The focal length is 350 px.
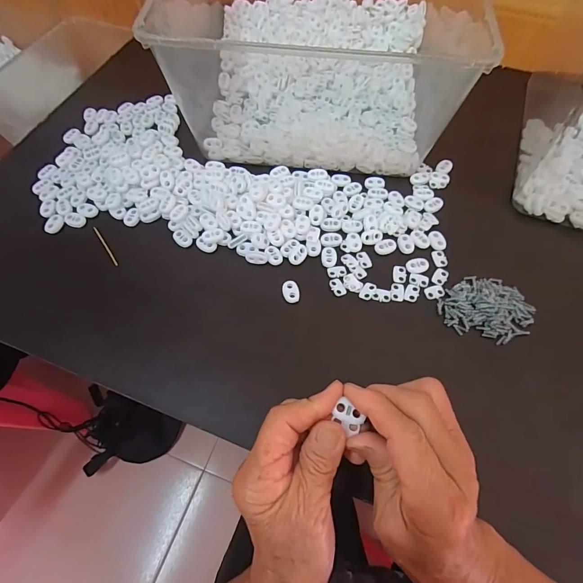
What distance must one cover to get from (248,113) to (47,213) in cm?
26.2

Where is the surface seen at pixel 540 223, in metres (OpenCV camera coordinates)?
(0.274, -0.075, 0.387)

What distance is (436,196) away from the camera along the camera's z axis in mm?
390

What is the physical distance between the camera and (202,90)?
46.3 centimetres

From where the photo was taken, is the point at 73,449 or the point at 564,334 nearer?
the point at 564,334

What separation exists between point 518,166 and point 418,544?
413 millimetres

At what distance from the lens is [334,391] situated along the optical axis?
22.0 cm

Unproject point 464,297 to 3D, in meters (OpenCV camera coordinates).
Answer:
(0.164, 0.006, 0.335)

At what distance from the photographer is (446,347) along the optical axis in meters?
0.32

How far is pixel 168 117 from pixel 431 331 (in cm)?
40.2

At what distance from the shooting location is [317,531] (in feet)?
0.64

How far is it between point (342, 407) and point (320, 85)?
0.42m

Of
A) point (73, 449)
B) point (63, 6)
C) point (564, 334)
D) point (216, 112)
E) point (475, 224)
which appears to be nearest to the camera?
point (564, 334)

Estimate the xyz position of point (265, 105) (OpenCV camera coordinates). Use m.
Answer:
(-0.034, -0.240, 0.454)

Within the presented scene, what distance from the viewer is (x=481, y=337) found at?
0.33 metres

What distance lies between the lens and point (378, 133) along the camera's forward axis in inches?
16.86

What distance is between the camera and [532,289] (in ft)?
1.13

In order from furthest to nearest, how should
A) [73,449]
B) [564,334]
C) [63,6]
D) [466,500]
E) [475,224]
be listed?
[73,449] > [63,6] > [475,224] > [564,334] > [466,500]

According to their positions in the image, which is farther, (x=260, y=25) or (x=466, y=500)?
(x=260, y=25)

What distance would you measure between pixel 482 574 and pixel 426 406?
0.10 m

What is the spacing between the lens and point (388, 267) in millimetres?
354

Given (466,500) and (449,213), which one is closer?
(466,500)

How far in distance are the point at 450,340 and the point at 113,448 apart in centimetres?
94.5
